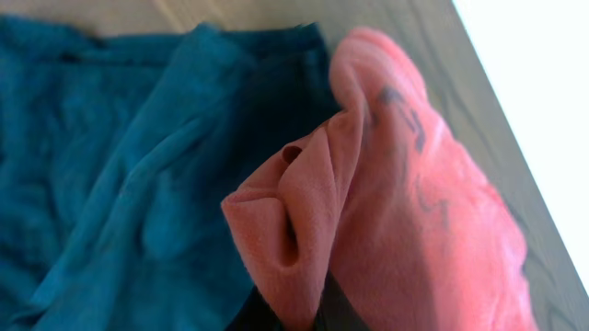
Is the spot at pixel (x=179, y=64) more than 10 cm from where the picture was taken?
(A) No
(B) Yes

B

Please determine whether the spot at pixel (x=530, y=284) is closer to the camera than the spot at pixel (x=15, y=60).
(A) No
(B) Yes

A

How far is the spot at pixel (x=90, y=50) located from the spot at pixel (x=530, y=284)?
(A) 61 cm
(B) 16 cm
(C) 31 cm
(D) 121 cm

A

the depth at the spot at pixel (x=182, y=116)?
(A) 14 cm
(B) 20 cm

B

